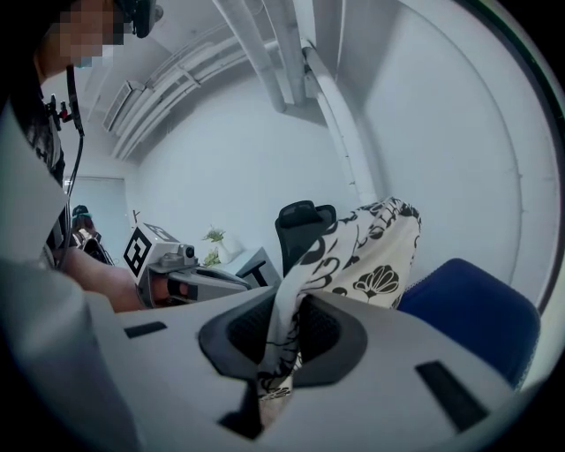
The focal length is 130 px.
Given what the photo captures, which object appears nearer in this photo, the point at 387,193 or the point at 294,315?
the point at 294,315

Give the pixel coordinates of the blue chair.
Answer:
(473, 309)

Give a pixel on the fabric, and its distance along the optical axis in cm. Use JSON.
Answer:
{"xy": [372, 251], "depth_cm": 10.6}

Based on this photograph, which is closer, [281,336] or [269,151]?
[281,336]

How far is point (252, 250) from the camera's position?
4.122 ft

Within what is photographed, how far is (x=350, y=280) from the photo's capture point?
10.5 cm

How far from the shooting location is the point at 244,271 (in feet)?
2.63

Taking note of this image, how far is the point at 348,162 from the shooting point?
0.68 m

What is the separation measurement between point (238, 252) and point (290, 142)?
1.16m

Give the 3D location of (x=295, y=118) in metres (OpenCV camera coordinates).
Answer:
(0.092, -0.992, 1.074)

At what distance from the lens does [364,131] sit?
27.29 inches

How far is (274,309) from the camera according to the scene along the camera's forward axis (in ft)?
0.27

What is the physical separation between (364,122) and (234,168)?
1190 mm

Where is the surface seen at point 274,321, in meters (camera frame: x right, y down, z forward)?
(-0.008, 0.069, 0.081)

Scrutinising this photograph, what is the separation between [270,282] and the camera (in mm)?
1131

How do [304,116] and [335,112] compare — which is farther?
[304,116]

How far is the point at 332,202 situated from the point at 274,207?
0.52 metres

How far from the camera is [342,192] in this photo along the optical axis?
109.1 centimetres

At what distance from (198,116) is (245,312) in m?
2.17
